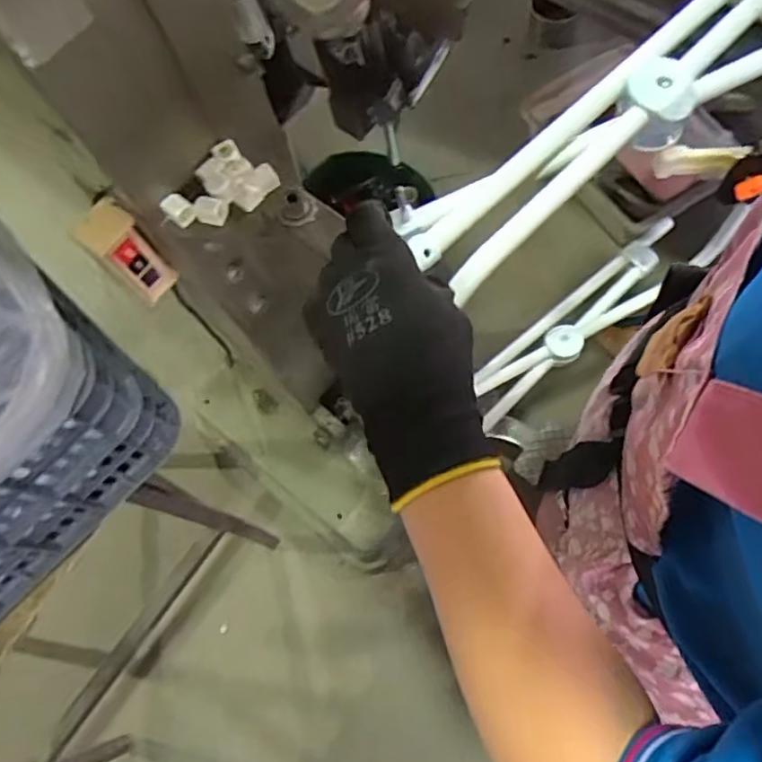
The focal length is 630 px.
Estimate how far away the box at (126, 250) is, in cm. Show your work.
Edge pixels: (87, 212), (172, 288)
Real size ≈ 11.5 cm
Apparent size = √((172 - 87)² + (288 - 212)²) = 114 px
Depth = focal length · real size / apparent size = 630 · 11.5 / 114 = 63.6 cm
